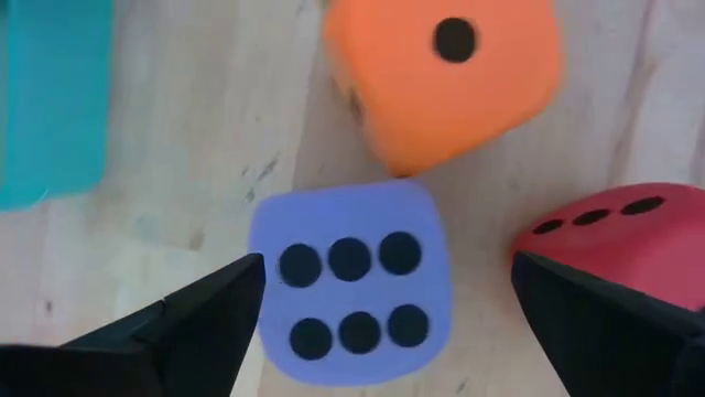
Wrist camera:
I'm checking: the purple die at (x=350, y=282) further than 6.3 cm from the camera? Yes.
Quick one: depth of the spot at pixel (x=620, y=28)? Along the camera's viewing axis, the spot at pixel (x=620, y=28) is 20.0 cm out.
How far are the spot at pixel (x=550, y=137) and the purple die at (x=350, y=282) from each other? Between the spot at pixel (x=550, y=137) and the purple die at (x=350, y=282), the distance is 15.1 cm.
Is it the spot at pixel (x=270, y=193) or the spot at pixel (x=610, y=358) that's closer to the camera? Out of the spot at pixel (x=270, y=193) and the spot at pixel (x=610, y=358), closest to the camera is the spot at pixel (x=610, y=358).
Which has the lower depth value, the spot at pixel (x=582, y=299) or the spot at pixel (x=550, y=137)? Between the spot at pixel (x=582, y=299) and the spot at pixel (x=550, y=137), the one more in the foreground is the spot at pixel (x=582, y=299).
